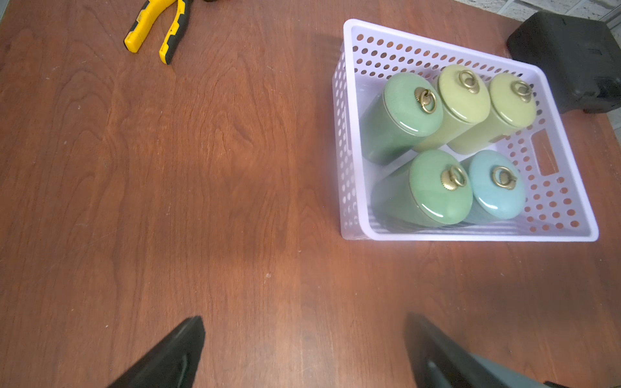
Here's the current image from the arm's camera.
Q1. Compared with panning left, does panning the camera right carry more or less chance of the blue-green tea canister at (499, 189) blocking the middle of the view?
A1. more

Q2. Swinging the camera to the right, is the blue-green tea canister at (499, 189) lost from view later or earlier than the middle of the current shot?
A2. later

